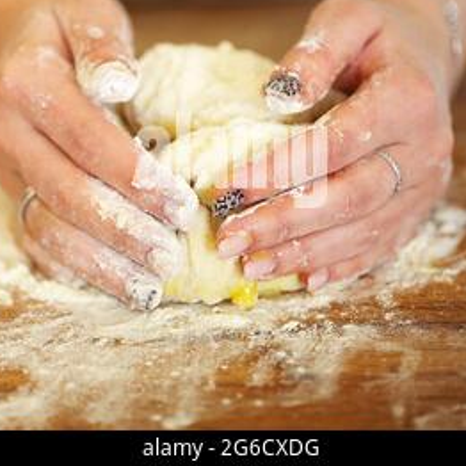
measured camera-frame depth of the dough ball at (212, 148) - 56 centimeters
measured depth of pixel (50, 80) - 57 centimeters
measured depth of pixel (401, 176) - 57 centimeters
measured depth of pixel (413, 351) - 53 centimeters
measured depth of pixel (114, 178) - 55 centimeters
